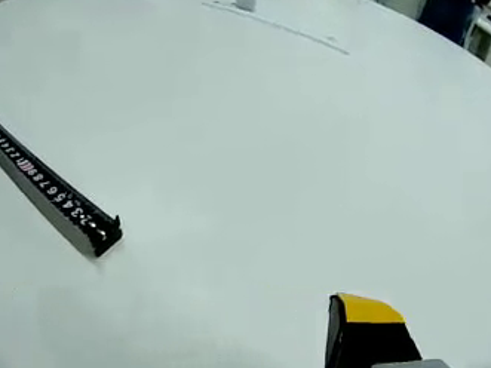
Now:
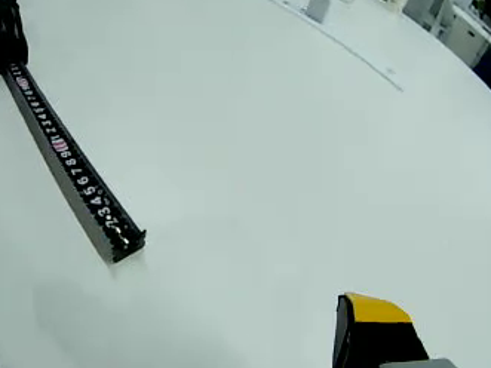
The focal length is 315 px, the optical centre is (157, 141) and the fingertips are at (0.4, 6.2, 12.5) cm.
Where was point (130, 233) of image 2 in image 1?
[105, 224]
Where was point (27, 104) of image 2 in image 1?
out of view
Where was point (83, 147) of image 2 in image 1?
[47, 163]
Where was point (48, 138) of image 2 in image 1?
[13, 162]
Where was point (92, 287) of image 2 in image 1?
[79, 283]
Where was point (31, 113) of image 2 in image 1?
out of view
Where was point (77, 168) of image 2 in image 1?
[45, 181]
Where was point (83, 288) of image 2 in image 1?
[71, 287]
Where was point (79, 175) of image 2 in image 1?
[48, 187]
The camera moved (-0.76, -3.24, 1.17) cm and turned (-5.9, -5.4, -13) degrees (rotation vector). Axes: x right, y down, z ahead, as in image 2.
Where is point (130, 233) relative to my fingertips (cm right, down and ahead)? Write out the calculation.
Match in image 1: (105, 224)
Lens distortion: small
Without the rotation = (105, 224) rotated by (5.9, 5.4, 13) degrees = (122, 180)
Parallax in y = 180 - 233 = -53 px
Pixels from centre = 180 - 141 = 39 px
Depth = (focal length * move down - pixels from centre * move ahead) / parallax = (315 * (-3.24) - 39 * 1.17) / (-53) = (-1020.6 - 45.63) / (-53) = -1066.23 / (-53) = 20.1 cm
Right of the camera ~ -1.8 cm
Down from the camera ~ 6.1 cm
Offset = (right, down, depth) - fingertips = (-1.8, 6.1, 20.1) - (0.4, 6.2, 12.5) = (-2.2, -0.1, 7.6) cm
Between the fingers? no
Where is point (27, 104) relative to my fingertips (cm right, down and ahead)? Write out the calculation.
Match in image 1: out of view, so can't triangulate
Estimated depth ~ 26.9 cm
Right of the camera ~ -11.8 cm
Down from the camera ~ -3.4 cm
Offset = (right, down, depth) - fingertips = (-11.8, -3.4, 26.9) - (0.4, 6.2, 12.5) = (-12.2, -9.6, 14.4) cm
Between the fingers? no
